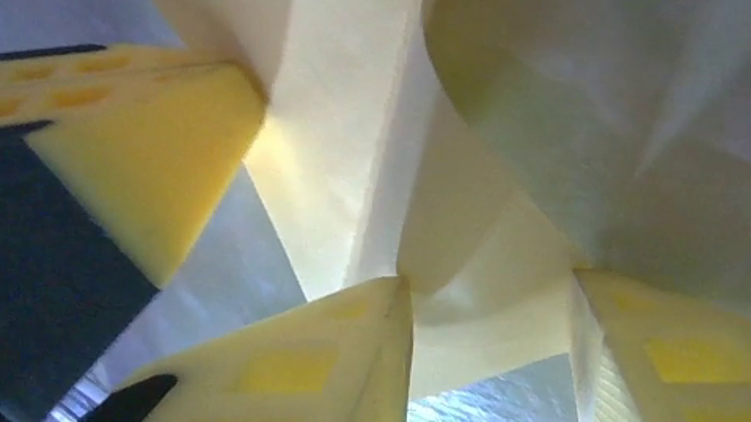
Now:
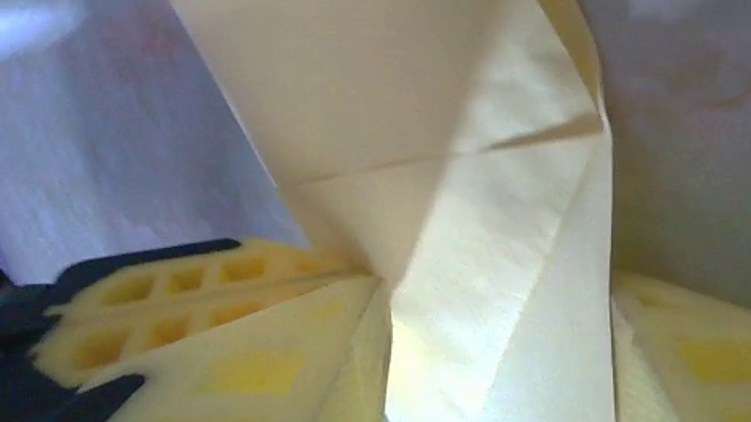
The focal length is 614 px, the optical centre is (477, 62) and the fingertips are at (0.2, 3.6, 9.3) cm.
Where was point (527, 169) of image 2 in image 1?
out of view
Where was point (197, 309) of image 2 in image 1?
[36, 92]
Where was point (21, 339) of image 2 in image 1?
out of view
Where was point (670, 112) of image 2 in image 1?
out of view
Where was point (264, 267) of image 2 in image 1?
[128, 62]
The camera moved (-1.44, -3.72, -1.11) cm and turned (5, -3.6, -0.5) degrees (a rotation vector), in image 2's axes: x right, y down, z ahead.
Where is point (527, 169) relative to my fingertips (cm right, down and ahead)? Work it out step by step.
Same point in image 1: out of view, so can't triangulate
Estimated depth ≈ 10.0 cm
Right of the camera = (x − centre x) × depth ÷ focal length = (527 − 477) × 10.0 ÷ 614 = 0.8 cm
Down from the camera = (y − centre y) × depth ÷ focal length = (169 − 62) × 10.0 ÷ 614 = 1.7 cm
Offset = (right, down, depth) − fingertips = (0.8, 1.7, 10.0) − (0.2, 3.6, 9.3) = (0.6, -1.9, 0.7) cm
Between the fingers? maybe
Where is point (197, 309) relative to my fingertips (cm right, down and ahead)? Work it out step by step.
Same point in image 1: (36, 92)
Lens distortion: small
With the camera's turn undone = (36, 92) rotated by (-5, 3.6, 0.5) degrees = (89, 140)
Shift in y = 140 − 309 = -169 px
Pixels from centre = 140 − 62 = 78 px
Depth = (focal length × move down − pixels from centre × move ahead) ÷ shift = (614 × (-3.72) − 78 × (-1.11)) ÷ (-169) = (-2284.08 − (-86.58)) ÷ (-169) = -2197.5 ÷ (-169) = 13.0 cm
Right of the camera = (x − centre x) × depth ÷ focal length = (197 − 477) × 13.0 ÷ 614 = -5.9 cm
Down from the camera = (y − centre y) × depth ÷ focal length = (309 − 62) × 13.0 ÷ 614 = 5.2 cm
Offset = (right, down, depth) − fingertips = (-5.9, 5.2, 13.0) − (0.2, 3.6, 9.3) = (-6.1, 1.6, 3.7) cm
Between the fingers? no
